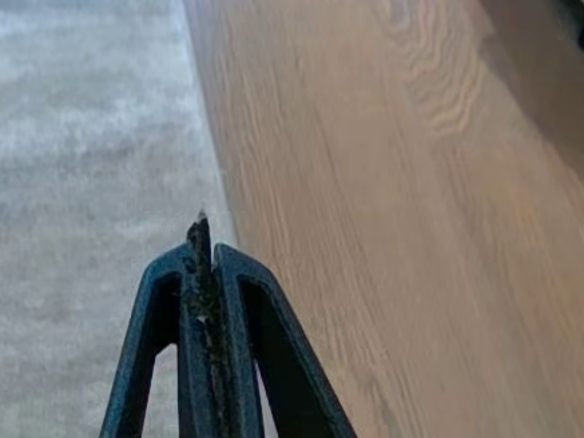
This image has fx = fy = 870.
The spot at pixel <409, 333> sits 936 millimeters from the camera.
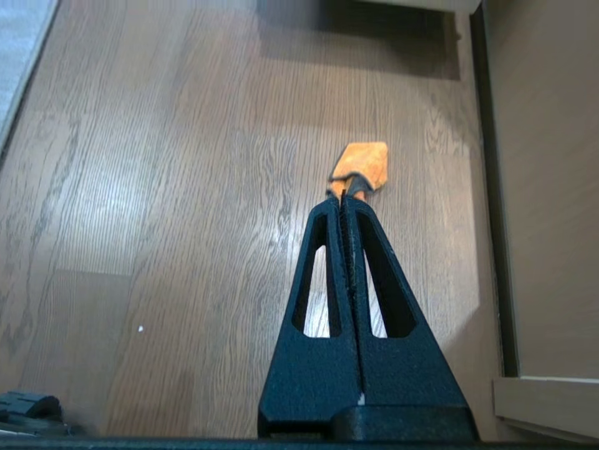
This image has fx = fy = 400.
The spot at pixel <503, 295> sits 685 millimeters from the camera.
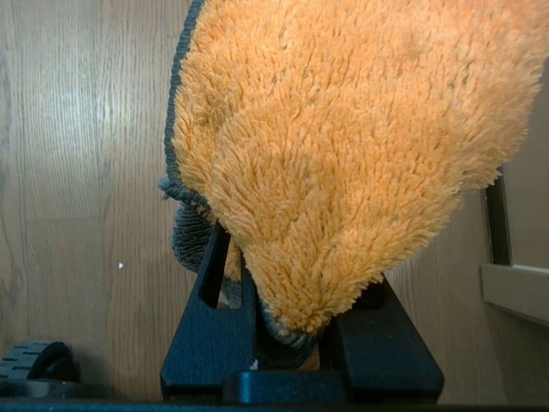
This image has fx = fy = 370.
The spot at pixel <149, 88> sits 618 millimeters from the camera.
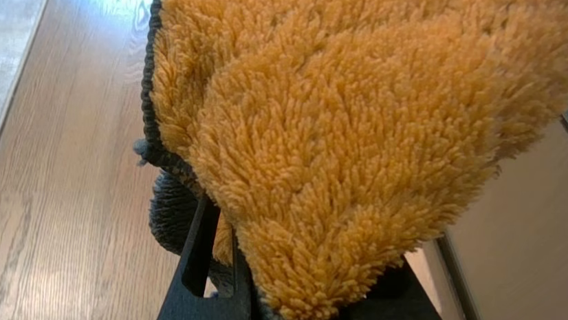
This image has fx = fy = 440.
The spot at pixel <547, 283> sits 563 millimeters from the camera.
